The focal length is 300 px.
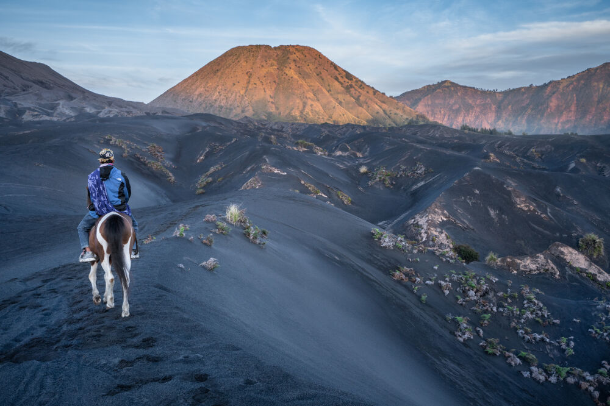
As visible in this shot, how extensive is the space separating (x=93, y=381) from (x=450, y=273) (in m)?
12.1

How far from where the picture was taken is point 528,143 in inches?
1869

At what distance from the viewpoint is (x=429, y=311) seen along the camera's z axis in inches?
379

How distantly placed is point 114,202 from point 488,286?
12304mm

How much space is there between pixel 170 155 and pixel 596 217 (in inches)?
1560

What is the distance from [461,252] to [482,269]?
239cm

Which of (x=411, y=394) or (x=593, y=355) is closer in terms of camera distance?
(x=411, y=394)

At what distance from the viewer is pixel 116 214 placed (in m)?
4.29

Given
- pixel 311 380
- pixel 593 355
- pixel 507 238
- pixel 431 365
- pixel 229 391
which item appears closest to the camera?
pixel 229 391

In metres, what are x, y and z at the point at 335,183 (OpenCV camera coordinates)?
(2.80, -1.75, 27.64)

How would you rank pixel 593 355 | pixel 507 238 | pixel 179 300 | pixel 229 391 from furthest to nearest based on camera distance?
pixel 507 238 > pixel 593 355 > pixel 179 300 > pixel 229 391

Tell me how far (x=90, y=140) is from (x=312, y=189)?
2173 centimetres

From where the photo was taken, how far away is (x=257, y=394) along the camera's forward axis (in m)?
3.16

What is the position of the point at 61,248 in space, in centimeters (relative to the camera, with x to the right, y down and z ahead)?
(-746, 139, 933)

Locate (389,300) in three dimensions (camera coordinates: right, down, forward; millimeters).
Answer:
(2543, 2929, 9148)

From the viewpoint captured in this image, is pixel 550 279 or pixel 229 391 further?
pixel 550 279

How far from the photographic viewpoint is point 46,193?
50.4ft

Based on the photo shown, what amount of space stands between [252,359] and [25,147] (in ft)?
84.7

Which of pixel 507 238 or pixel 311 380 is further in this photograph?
pixel 507 238

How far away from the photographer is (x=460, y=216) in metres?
19.9

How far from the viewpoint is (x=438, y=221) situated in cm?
1884

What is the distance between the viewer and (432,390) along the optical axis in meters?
6.15

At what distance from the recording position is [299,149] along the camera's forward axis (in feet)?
150
